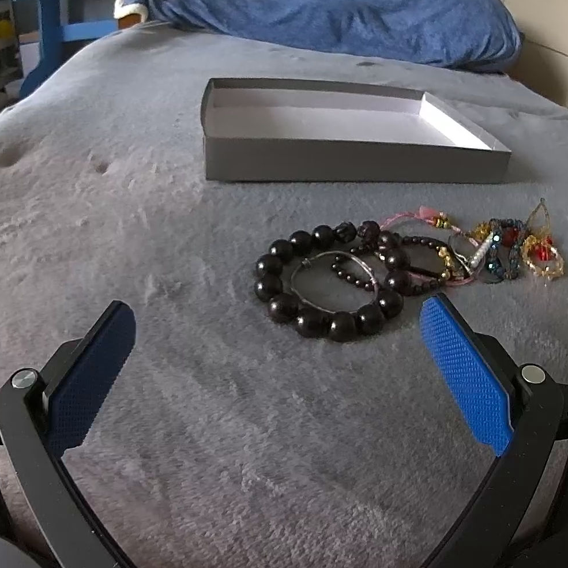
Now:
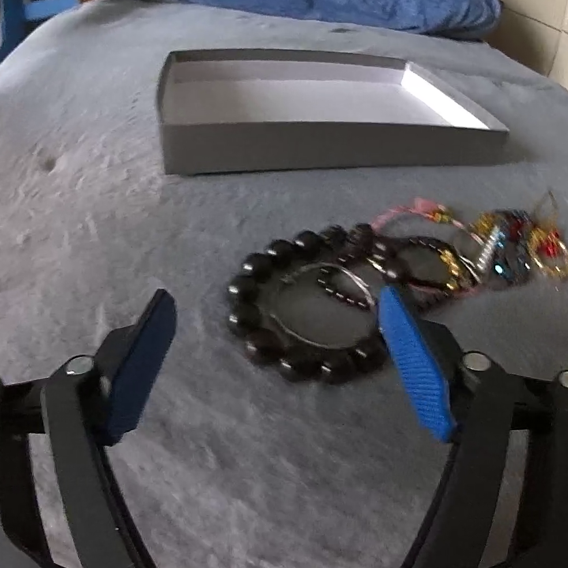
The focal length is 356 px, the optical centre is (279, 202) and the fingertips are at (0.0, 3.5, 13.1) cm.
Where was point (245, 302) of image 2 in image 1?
[271, 274]
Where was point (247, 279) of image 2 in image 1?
[273, 257]
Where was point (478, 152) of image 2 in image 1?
[483, 172]
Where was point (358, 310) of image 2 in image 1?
[364, 290]
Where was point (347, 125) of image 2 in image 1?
[363, 144]
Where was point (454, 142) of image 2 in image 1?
[461, 161]
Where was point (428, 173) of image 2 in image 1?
[435, 189]
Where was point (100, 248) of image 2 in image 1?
[150, 233]
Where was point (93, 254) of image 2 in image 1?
[144, 237]
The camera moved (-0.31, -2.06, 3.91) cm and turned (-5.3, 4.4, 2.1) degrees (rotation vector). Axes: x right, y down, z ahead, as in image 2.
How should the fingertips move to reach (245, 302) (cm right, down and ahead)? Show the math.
Match in image 1: (271, 274)
Lens distortion: small
Without the rotation = (271, 274) rotated by (5.3, -4.4, -2.1) degrees = (246, 241)
Parallax in y = 241 - 302 = -61 px
Pixels from centre = 241 - 202 = 39 px
Depth = (focal length * move down - pixels from centre * move ahead) / parallax = (356 * (-2.06) - 39 * 3.91) / (-61) = (-733.36 - 152.49) / (-61) = -885.85 / (-61) = 14.5 cm
Right of the camera = (x - centre x) * depth / focal length = (245 - 279) * 14.5 / 356 = -1.4 cm
Down from the camera = (y - centre y) * depth / focal length = (302 - 202) * 14.5 / 356 = 4.1 cm
From the fingertips = (right, down, depth) - fingertips = (-1.4, 4.1, 14.5) - (0.0, 3.5, 13.1) = (-1.4, 0.6, 1.4) cm
Between the fingers? maybe
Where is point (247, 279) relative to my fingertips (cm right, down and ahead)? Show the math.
Match in image 1: (273, 257)
Lens distortion: small
Without the rotation = (273, 257) rotated by (5.3, -4.4, -2.1) degrees = (247, 224)
Parallax in y = 224 - 279 = -55 px
Pixels from centre = 224 - 202 = 22 px
Depth = (focal length * move down - pixels from centre * move ahead) / parallax = (356 * (-2.06) - 22 * 3.91) / (-55) = (-733.36 - 86.02) / (-55) = -819.38 / (-55) = 14.9 cm
Right of the camera = (x - centre x) * depth / focal length = (247 - 279) * 14.9 / 356 = -1.3 cm
Down from the camera = (y - centre y) * depth / focal length = (279 - 202) * 14.9 / 356 = 3.2 cm
From the fingertips = (right, down, depth) - fingertips = (-1.3, 3.2, 14.9) - (0.0, 3.5, 13.1) = (-1.3, -0.3, 1.8) cm
Between the fingers? no
